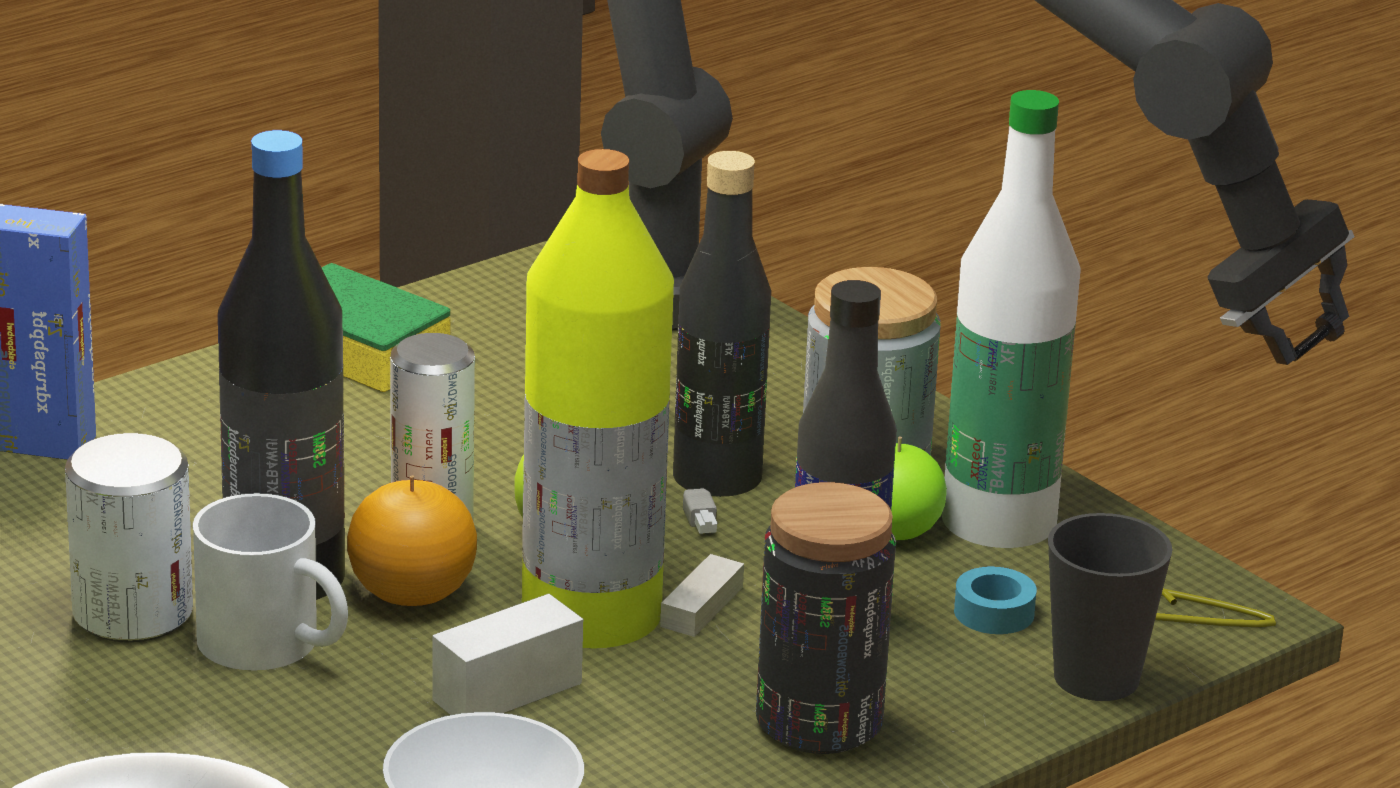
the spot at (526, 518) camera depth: 2.31 m
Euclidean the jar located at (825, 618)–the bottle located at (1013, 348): 0.29 m
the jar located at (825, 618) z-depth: 2.18 m
